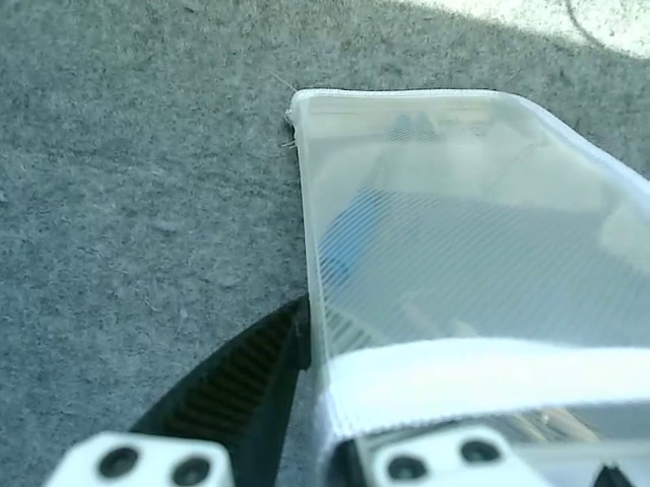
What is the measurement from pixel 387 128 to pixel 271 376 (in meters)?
0.182

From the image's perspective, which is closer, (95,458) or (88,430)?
(95,458)

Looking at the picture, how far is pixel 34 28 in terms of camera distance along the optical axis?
0.256 m

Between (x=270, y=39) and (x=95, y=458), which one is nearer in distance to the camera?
(x=95, y=458)

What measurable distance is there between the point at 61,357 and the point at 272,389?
22.9 centimetres

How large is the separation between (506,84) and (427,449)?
0.790 ft

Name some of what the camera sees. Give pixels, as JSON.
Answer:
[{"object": "pouch", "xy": [457, 254]}]

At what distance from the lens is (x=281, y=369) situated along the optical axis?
108mm

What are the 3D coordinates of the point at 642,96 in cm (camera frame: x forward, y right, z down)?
(26.3, 18.3, -8.5)

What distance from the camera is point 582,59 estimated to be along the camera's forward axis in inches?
10.27

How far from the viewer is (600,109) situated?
26.3cm

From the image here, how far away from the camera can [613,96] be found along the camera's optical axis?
0.862ft

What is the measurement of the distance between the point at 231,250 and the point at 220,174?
44mm

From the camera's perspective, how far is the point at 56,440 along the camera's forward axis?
0.916 feet

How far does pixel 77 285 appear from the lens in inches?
10.65

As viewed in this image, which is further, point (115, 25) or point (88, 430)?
point (88, 430)

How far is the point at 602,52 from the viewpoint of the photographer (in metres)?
0.261

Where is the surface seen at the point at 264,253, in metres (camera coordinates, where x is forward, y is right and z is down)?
(0.269, -0.035, 0.005)
